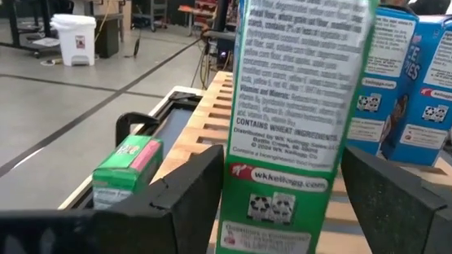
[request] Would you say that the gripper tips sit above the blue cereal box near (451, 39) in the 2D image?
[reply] No.
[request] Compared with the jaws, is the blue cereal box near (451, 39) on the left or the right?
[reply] Right, judging by the image.
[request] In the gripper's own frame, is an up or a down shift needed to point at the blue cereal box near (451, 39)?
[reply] You'd move up.
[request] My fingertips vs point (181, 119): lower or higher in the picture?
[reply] In the picture, the fingertips appear lower than point (181, 119).
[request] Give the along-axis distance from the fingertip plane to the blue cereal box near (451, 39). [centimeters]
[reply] About 10.1 centimeters, forward only.
